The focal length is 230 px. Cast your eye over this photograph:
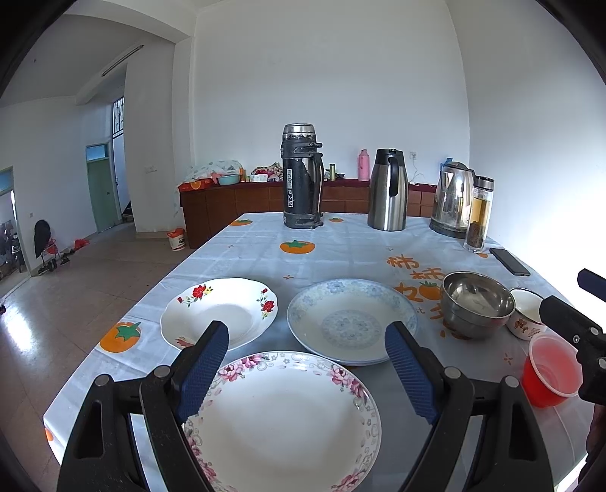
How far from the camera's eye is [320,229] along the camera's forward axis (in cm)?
71.6

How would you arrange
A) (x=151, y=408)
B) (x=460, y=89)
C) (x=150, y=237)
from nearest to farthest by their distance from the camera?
(x=151, y=408)
(x=460, y=89)
(x=150, y=237)

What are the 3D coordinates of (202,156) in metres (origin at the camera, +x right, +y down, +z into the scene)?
(-1.397, -1.419, 2.710)

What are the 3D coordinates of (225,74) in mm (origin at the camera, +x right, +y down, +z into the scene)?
(-1049, -2423, 2166)

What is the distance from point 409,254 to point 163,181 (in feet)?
11.634

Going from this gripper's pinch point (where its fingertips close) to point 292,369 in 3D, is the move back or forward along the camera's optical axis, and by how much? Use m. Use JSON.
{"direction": "forward", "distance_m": 0.102}

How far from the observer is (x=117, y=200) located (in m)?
4.413

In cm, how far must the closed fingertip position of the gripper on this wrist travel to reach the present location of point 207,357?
6.0

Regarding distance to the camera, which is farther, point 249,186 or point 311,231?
point 249,186

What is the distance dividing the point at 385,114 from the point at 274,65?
1468mm

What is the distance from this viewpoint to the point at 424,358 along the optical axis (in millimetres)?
80

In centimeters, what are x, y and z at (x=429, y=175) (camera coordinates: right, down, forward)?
(147.7, -102.2, 237.8)

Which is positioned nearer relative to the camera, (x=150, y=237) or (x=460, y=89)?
(x=460, y=89)

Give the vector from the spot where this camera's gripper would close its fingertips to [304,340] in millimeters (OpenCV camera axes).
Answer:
(-2, 59, 132)

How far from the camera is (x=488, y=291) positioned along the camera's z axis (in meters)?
0.288

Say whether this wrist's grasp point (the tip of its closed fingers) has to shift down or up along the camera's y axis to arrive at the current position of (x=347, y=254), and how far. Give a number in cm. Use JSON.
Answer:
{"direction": "up", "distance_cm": 4.8}

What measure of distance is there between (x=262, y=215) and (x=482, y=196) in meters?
0.774

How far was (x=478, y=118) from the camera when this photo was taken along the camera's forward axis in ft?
5.739

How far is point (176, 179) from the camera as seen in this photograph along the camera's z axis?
2814mm

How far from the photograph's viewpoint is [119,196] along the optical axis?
4.427 meters

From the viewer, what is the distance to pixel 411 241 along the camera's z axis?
0.611 m

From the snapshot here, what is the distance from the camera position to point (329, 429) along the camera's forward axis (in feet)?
0.570

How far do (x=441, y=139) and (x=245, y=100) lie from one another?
243.0cm

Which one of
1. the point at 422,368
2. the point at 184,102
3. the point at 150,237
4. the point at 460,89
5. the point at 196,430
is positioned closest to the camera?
the point at 422,368

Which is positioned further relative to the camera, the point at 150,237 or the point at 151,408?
the point at 150,237

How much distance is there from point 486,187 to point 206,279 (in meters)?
0.727

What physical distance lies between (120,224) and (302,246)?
6198 mm
